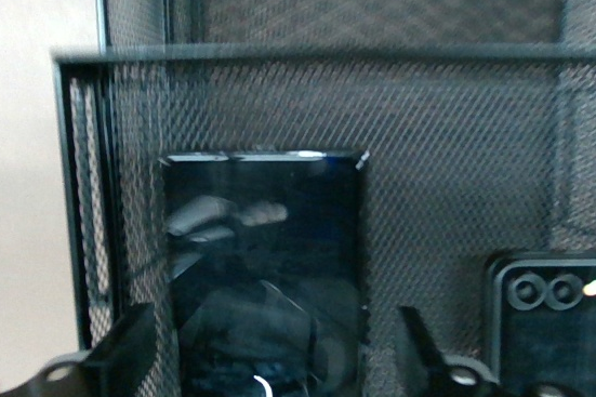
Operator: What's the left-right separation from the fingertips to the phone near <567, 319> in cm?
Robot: right by 10.4 cm
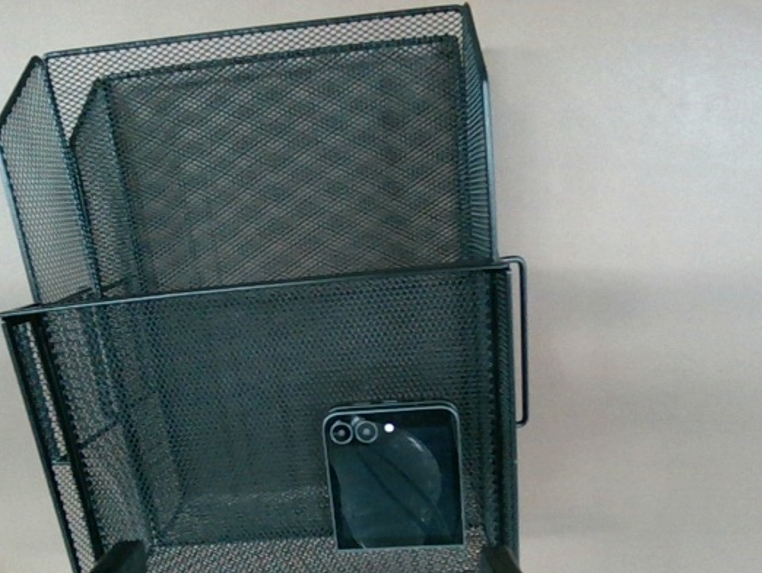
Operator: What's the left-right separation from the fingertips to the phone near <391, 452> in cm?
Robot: right by 3.1 cm
